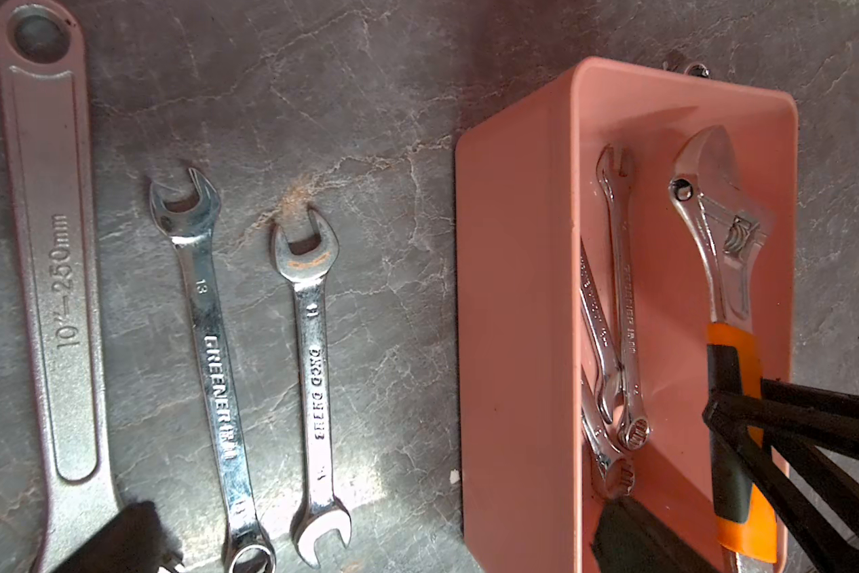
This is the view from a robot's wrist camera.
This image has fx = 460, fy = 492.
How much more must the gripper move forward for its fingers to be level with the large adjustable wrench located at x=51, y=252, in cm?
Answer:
The large adjustable wrench located at x=51, y=252 is 8.1 centimetres ahead.
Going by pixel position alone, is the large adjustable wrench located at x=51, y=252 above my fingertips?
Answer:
Yes.
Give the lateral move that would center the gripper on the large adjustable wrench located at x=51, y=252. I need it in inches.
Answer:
Roughly 4.5 inches to the left.
